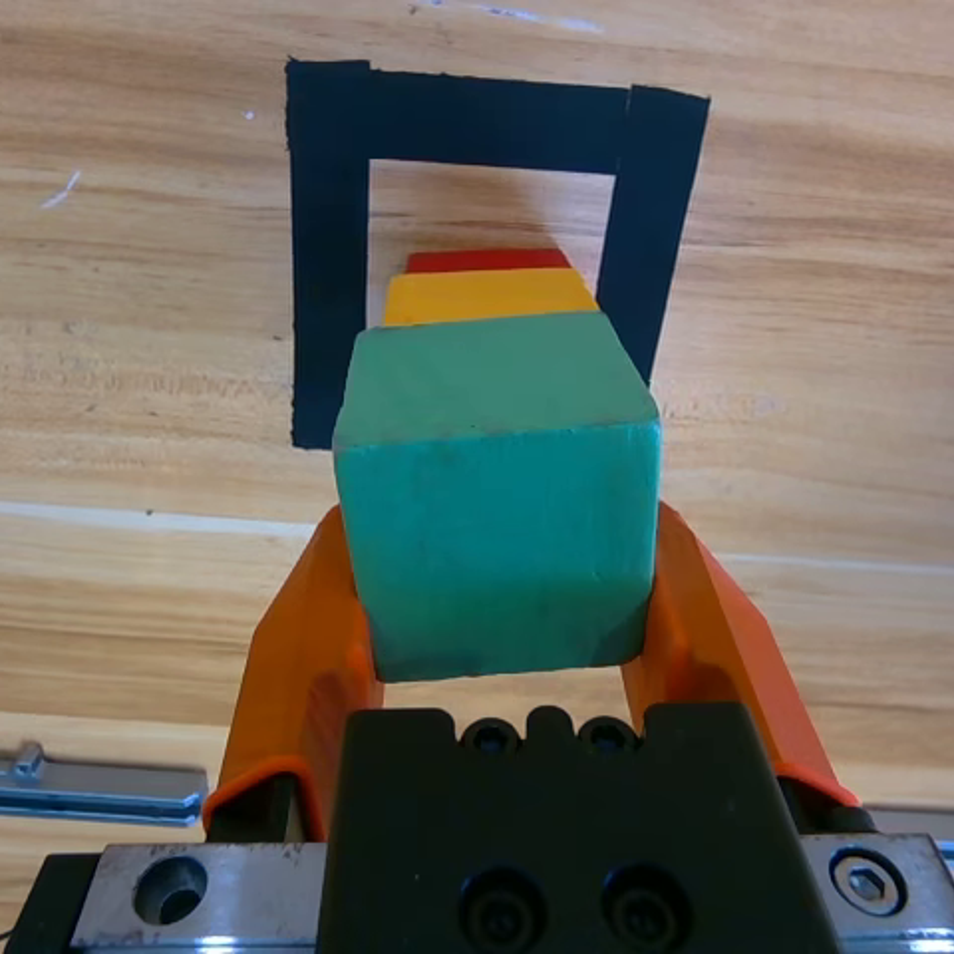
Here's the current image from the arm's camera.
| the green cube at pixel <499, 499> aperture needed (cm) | 4 |
